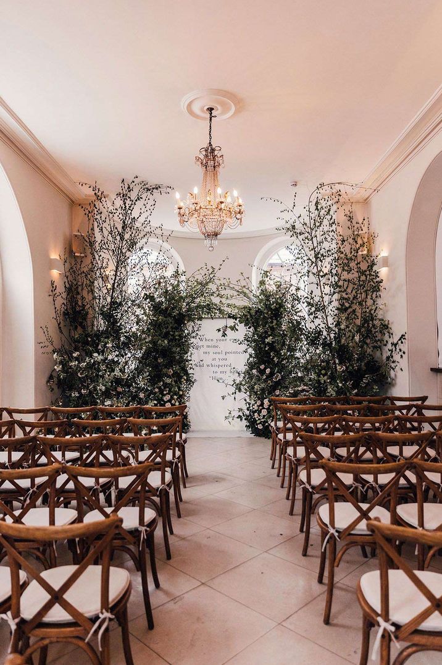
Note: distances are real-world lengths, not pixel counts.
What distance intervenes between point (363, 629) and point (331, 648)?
0.42m

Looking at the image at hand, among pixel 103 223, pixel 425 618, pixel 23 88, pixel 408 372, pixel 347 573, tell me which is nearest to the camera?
pixel 425 618

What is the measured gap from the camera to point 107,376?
6066 mm

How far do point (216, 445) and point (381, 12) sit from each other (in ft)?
17.6

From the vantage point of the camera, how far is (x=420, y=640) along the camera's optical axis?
1.65 metres

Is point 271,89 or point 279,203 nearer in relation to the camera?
point 271,89

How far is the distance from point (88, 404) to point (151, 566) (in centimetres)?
369

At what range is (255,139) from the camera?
5270mm

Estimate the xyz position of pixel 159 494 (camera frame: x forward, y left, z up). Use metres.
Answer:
(3.21, 0.43, -1.13)

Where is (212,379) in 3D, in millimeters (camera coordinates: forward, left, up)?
(7840, 153, -809)

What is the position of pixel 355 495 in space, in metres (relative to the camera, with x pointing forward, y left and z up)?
(3.50, -1.03, -1.24)

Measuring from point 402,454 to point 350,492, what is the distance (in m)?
0.44

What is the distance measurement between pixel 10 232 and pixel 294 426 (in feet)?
12.9

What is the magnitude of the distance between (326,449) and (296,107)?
10.9ft

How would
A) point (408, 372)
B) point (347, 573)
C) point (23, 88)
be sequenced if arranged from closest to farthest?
point (347, 573) → point (23, 88) → point (408, 372)

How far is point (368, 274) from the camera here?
6.39 metres

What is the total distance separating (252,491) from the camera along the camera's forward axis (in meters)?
4.59

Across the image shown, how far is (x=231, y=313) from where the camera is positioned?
24.2 ft

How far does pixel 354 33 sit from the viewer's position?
11.2 feet

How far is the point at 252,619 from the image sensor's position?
245 centimetres

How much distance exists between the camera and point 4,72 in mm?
3902

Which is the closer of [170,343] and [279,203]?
[170,343]

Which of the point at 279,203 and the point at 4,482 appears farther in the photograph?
the point at 279,203
